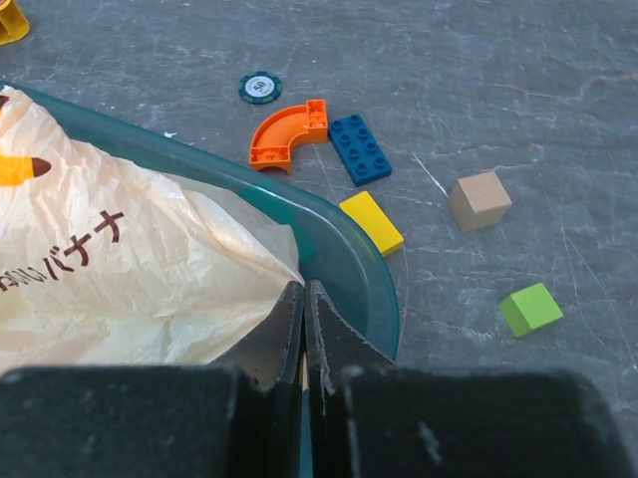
Along the camera's viewing axis, the point at (159, 131) is 0.370 m out.
Along the camera's viewing axis, the point at (516, 23) is 0.443 m out.
Along the camera's viewing axis, the point at (423, 132) is 0.374 m out.
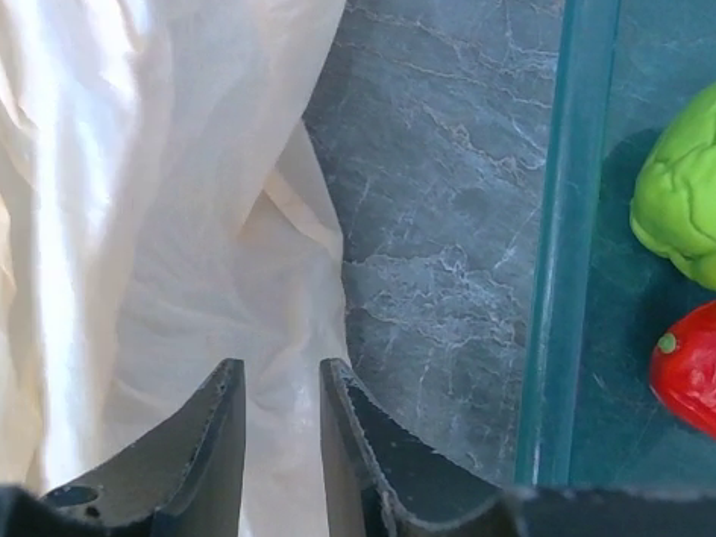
Along the camera's viewing axis, the point at (399, 172) is 0.273 m out.
Along the camera's viewing axis, the point at (646, 257) is 0.275 m out.
Along the camera's viewing axis, the point at (376, 193) is 0.272 m out.
